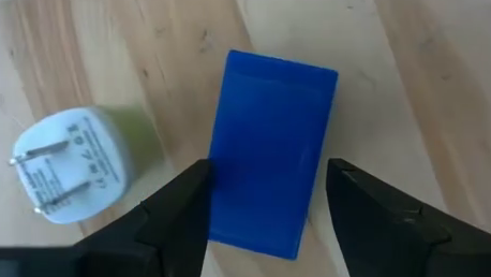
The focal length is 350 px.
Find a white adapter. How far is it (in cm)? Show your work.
Pixel: (71, 160)
Edges: (26, 189), (123, 138)
Span in the image = sqrt((123 - 26)^2 + (189 - 138)^2) = 110 px
Real span: about 3.1 cm
Depth = focal length * real span / span in the image = 350 * 3.1 / 110 = 9.9 cm
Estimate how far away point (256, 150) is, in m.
0.110
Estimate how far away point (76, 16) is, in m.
0.128
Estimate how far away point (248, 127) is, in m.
0.110
